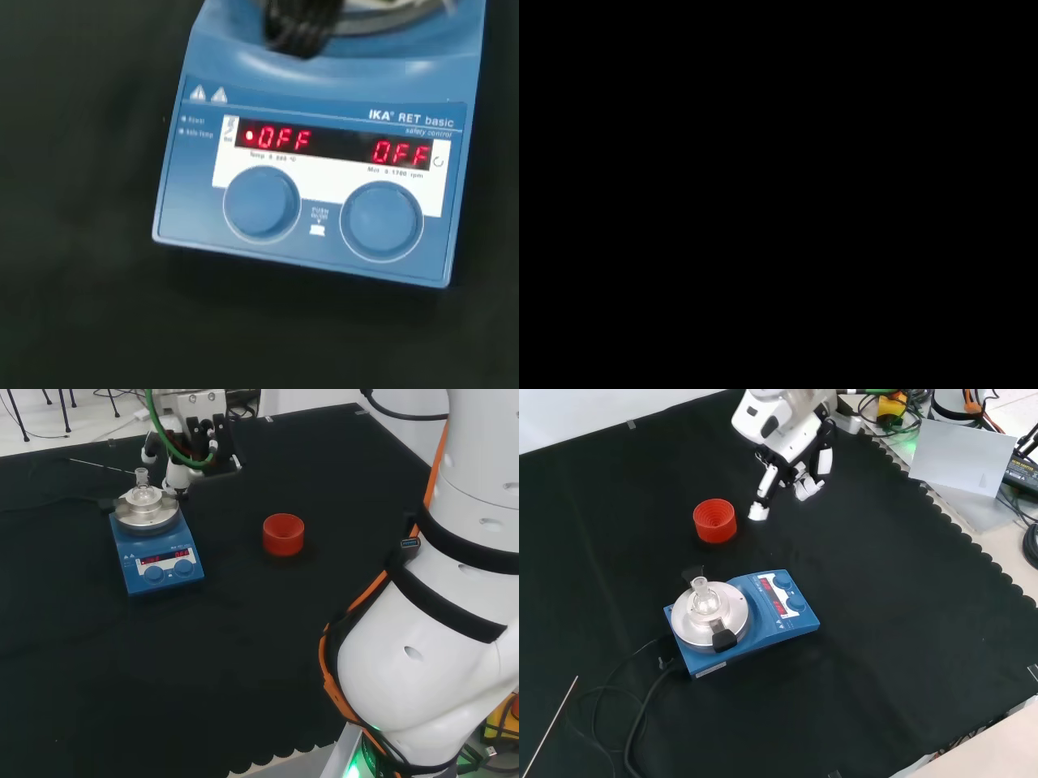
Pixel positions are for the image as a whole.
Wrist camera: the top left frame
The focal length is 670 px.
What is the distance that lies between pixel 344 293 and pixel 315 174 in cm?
6.6

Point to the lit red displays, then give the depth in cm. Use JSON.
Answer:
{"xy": [337, 143], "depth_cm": 34.9}

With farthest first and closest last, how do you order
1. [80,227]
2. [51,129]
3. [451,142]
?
[51,129] → [80,227] → [451,142]

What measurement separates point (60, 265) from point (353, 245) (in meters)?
0.169

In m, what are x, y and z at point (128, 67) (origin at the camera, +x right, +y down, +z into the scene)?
(-0.087, -0.085, 0.448)

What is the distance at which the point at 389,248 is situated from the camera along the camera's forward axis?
1.079ft

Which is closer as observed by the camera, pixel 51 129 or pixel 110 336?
pixel 110 336

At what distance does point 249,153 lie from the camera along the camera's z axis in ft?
1.169

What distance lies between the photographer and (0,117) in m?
0.440

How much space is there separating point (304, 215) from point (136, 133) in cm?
13.7

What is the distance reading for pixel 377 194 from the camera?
337 mm

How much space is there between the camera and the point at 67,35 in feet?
1.535

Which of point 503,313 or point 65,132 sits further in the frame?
point 65,132

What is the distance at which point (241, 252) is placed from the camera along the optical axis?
34.8 cm

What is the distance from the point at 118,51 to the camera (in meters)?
0.455

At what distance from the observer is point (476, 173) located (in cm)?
38.1

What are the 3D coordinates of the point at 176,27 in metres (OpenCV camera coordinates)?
(-0.057, -0.114, 0.459)

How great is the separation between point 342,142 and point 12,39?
0.260 m
